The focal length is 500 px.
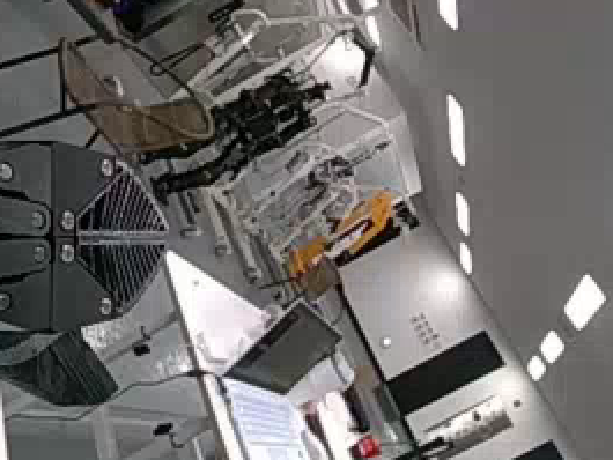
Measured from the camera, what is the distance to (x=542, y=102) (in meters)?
3.671

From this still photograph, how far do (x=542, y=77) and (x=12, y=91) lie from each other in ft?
10.729

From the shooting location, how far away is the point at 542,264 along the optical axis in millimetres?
5437

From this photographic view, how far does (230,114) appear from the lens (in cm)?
323.8

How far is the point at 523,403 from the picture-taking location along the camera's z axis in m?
8.181

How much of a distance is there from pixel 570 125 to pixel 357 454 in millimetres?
2823

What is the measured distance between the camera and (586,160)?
3466 mm

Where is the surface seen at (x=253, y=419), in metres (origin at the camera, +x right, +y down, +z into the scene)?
(-0.112, 0.405, 1.071)

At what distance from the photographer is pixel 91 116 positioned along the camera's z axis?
1.912 m

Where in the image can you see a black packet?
(52,366)

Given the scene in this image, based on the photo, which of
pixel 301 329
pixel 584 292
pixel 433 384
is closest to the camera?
pixel 301 329

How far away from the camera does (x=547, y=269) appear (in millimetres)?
5413

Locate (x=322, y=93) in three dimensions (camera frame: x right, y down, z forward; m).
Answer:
(0.109, -0.885, 3.263)

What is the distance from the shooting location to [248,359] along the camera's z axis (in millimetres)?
1077

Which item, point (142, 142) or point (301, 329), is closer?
point (301, 329)

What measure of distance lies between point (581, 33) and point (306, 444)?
9.042ft

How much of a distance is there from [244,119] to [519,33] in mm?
2045

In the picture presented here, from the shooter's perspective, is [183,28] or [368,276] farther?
[368,276]
